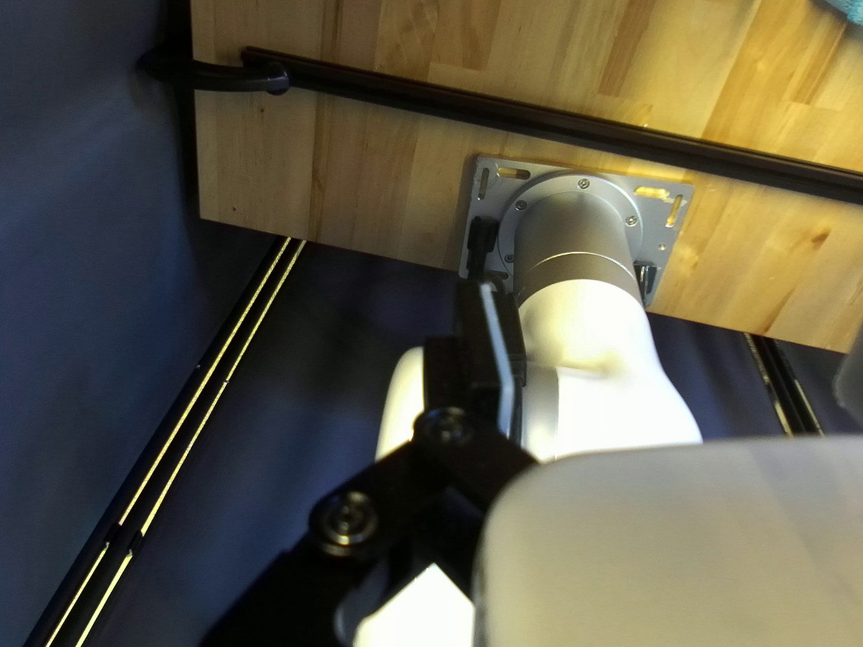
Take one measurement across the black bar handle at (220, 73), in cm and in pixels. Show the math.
Physical span ≈ 12.0 cm
Opposite edges: (139, 62), (290, 83)
Apparent span = √((290 − 139)² + (83 − 62)²) = 152 px
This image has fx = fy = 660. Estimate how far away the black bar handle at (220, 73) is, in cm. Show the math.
Depth = focal length × physical span / apparent span = 660 × 12.0 / 152 = 52.1 cm
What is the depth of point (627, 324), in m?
0.40
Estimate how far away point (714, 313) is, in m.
0.62
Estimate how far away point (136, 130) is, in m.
0.53
